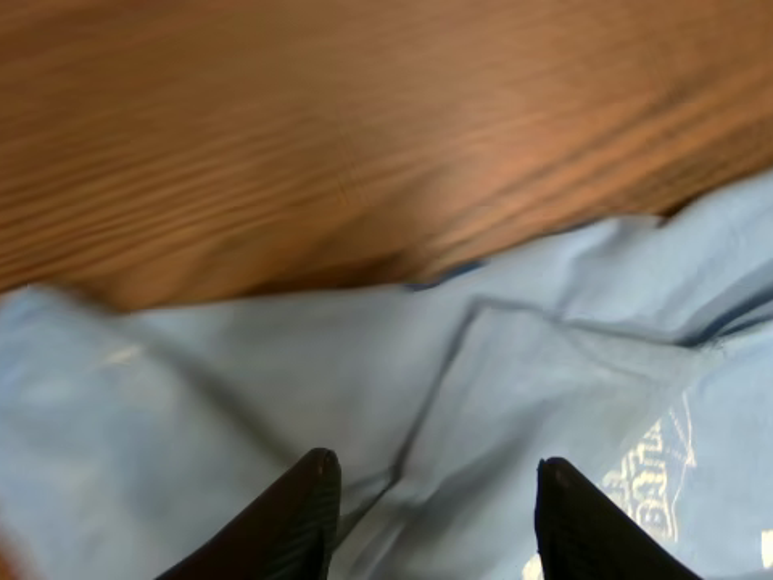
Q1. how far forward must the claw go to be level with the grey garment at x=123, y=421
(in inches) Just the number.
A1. 3.4

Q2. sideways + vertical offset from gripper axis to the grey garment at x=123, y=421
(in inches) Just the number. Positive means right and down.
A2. -4.8, 2.4

